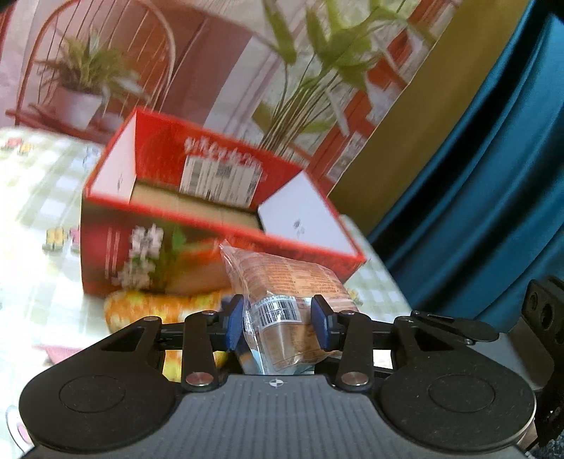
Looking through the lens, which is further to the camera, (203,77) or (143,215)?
(203,77)

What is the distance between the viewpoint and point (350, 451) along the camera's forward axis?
0.118 feet

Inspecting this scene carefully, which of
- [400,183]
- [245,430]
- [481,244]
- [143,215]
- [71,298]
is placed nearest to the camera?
[245,430]

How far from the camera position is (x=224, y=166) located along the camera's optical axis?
1.357 ft

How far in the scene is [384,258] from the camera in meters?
0.88

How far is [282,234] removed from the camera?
41.8 centimetres

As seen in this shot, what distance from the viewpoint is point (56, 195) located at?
0.913 feet

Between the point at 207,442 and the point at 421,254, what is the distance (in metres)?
0.71

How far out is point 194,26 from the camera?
15.61 inches

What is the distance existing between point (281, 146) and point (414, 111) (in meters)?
0.42

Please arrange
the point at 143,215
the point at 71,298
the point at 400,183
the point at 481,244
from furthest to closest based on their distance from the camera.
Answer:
the point at 400,183
the point at 481,244
the point at 71,298
the point at 143,215

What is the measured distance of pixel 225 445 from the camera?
0.123ft

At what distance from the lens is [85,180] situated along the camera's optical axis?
332 mm

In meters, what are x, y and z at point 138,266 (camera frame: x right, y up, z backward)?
(-0.125, -0.025, -0.216)

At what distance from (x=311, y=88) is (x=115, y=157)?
0.47 meters

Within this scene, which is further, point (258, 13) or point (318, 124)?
point (318, 124)

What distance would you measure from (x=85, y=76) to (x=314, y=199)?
58.0 centimetres

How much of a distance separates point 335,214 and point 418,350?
0.32m

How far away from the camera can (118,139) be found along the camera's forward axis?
236mm

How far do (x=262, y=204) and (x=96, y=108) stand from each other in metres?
0.46

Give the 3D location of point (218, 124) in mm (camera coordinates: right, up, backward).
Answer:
(-134, 265, -565)

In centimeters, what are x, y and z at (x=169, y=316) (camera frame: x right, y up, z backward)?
(-9.9, -7.2, -22.4)
